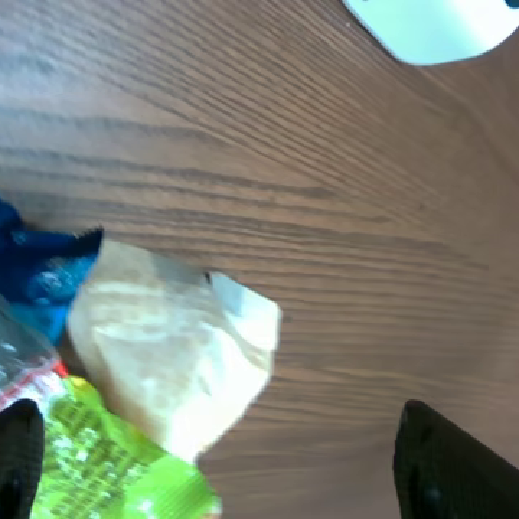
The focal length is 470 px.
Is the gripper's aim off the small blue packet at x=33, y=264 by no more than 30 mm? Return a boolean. False
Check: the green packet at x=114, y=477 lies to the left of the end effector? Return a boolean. True
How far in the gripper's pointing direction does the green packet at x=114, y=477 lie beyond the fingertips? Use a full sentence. The along-axis distance from the fingertips to the green packet at x=114, y=477 works out to 0.047 m.
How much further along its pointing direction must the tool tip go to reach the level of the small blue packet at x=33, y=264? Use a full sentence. The remaining forward travel before the fingers are even with the small blue packet at x=33, y=264 is 0.077 m.
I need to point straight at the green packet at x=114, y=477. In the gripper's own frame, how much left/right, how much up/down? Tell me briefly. It's 0.035 m left and 0.074 m down.
